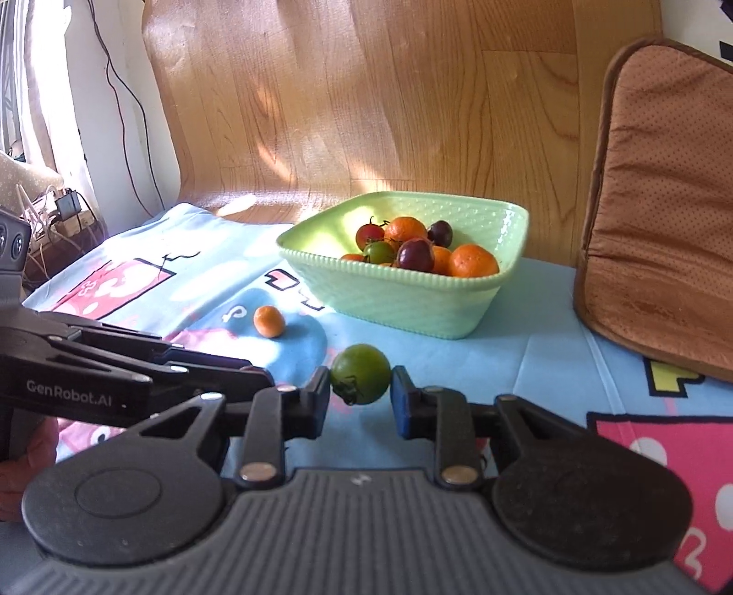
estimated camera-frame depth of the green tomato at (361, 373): 13.8 cm.
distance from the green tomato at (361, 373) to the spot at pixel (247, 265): 24.7 cm.
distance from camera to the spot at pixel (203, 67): 41.9 cm.
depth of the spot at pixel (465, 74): 26.5 cm.
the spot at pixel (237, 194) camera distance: 52.6 cm.
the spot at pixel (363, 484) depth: 5.2 cm.
